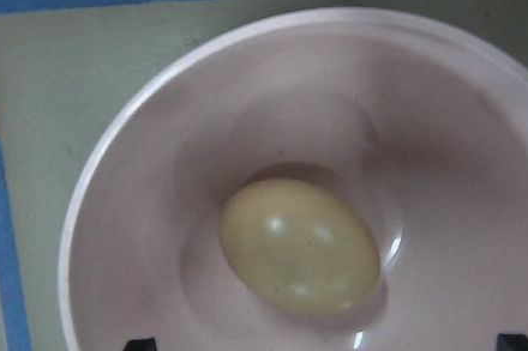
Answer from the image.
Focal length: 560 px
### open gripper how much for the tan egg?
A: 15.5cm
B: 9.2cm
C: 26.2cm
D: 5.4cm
D

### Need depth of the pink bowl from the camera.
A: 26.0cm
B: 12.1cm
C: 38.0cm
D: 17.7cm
D

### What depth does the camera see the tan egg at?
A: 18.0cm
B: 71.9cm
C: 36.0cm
A

